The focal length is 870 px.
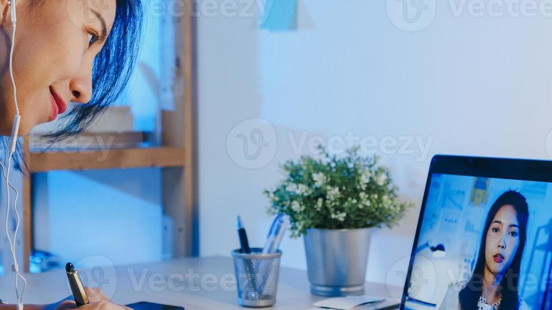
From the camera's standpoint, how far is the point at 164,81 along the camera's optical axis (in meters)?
1.86

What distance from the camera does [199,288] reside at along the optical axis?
1391mm

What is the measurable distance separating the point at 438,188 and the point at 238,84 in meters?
0.72

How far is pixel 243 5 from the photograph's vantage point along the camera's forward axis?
1738mm

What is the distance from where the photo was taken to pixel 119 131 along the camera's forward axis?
5.82 ft

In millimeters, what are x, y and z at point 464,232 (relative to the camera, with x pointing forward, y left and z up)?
(1062, -226, -93)

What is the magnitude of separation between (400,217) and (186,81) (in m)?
0.63

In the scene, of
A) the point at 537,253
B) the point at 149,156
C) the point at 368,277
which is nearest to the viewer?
the point at 537,253

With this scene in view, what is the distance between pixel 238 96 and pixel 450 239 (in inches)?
30.4

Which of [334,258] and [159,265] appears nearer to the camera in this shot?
[334,258]

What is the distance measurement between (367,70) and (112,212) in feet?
2.41

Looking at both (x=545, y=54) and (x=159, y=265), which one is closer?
(x=545, y=54)

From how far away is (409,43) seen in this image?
1.44 m

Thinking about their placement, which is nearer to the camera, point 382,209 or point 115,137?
point 382,209

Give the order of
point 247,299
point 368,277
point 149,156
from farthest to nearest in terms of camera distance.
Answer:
1. point 149,156
2. point 368,277
3. point 247,299

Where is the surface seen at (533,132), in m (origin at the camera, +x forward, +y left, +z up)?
(1.27, -0.37, 0.03)

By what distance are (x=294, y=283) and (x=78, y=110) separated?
1.55 feet

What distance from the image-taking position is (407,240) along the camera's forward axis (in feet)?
4.73

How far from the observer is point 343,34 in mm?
1548

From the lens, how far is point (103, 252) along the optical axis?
6.38ft

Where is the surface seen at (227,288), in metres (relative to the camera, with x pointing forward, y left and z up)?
(1.39, 0.08, -0.21)

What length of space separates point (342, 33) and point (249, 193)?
38 centimetres

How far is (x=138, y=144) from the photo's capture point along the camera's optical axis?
6.00ft
